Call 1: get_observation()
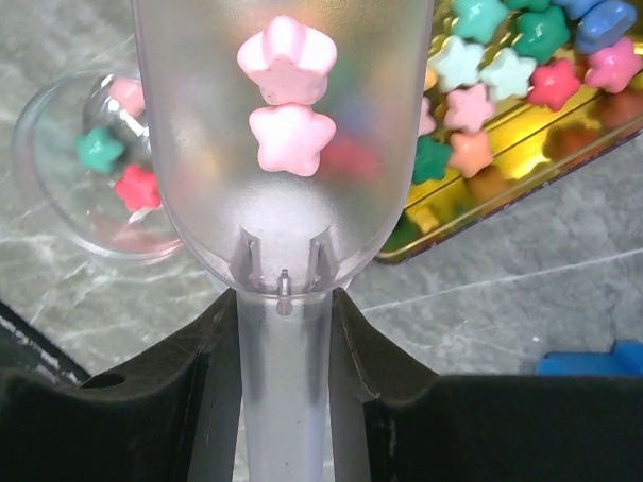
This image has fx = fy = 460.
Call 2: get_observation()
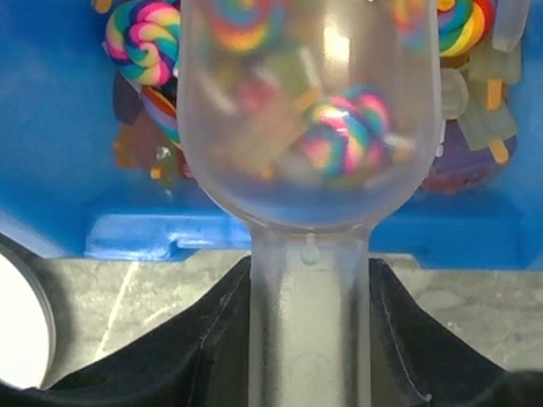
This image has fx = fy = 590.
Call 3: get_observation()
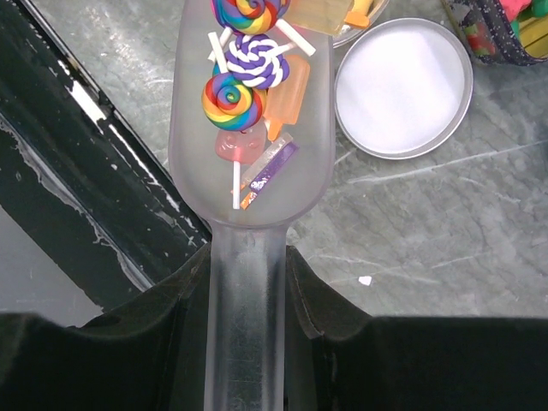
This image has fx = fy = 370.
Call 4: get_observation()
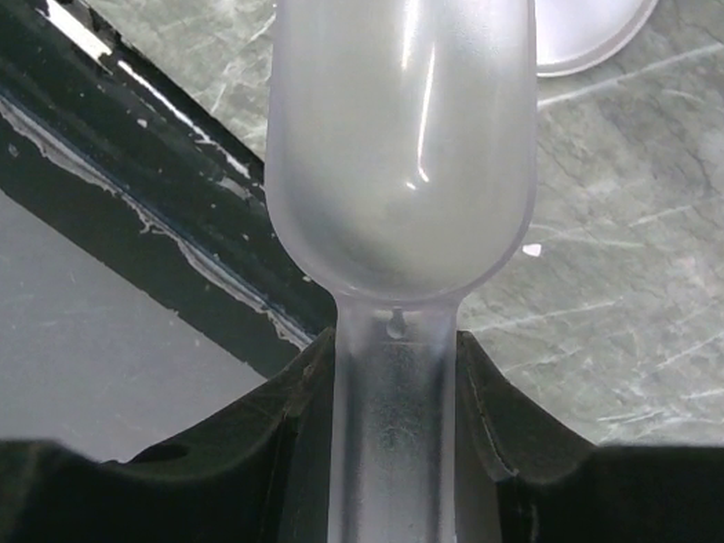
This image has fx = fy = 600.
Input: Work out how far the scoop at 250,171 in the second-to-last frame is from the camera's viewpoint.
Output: 133 mm
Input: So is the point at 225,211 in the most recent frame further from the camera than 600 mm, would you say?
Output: no
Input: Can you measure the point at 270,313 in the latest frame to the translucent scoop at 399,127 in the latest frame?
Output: 261 mm
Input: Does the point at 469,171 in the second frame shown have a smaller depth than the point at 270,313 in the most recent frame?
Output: yes
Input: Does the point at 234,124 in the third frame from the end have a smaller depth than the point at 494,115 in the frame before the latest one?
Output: yes
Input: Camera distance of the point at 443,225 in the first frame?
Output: 213 mm
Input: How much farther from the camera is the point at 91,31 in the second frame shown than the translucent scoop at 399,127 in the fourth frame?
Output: 56 mm
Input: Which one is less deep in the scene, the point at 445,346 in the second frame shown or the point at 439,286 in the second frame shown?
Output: the point at 445,346 in the second frame shown
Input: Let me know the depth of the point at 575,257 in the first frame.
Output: 271 mm
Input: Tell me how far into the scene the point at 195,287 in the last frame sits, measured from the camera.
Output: 365 mm
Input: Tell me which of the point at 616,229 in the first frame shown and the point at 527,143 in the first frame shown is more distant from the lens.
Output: the point at 616,229 in the first frame shown
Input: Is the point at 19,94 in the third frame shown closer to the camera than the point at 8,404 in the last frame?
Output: yes
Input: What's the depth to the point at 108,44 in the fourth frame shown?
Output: 287 mm
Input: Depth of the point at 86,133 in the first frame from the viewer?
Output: 234 mm
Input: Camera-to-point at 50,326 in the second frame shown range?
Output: 246 mm
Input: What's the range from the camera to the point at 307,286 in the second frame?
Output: 120 mm
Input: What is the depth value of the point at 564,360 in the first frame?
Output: 287 mm
